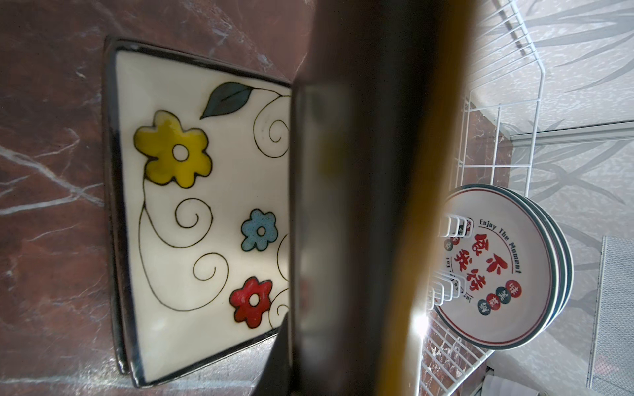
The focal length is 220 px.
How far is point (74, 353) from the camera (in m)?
0.151
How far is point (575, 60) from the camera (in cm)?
41.2
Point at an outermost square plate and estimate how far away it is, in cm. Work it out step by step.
Pixel: (196, 116)
Edge pixels: (196, 56), (196, 369)
Apparent span = 369 - 56 = 313 px
True span ≈ 21.8 cm
Distance from the camera = focal length × true span / apparent span = 220 × 21.8 / 313 = 15.3 cm
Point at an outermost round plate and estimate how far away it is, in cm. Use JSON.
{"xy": [505, 260], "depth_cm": 27.6}
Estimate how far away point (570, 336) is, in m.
0.628
